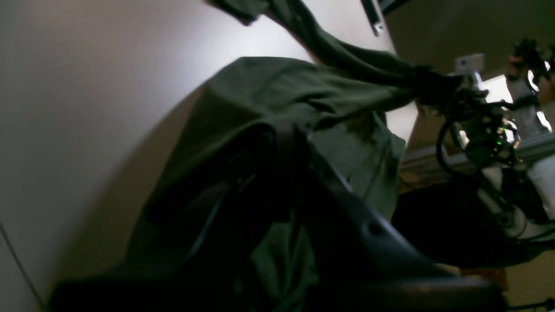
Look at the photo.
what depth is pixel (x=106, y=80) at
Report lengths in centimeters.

13.8

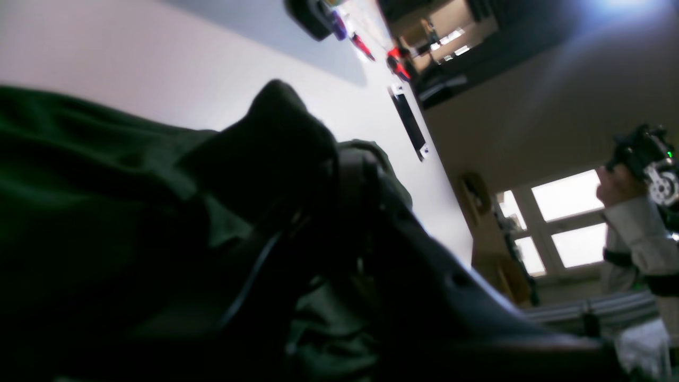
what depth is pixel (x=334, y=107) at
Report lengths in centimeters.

42.3

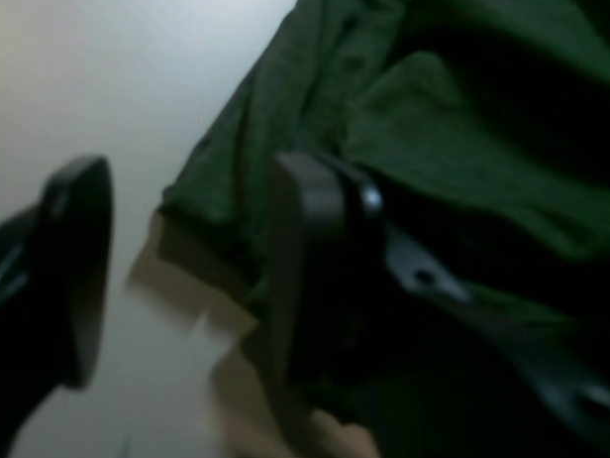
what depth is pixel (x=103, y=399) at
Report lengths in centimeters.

16.7

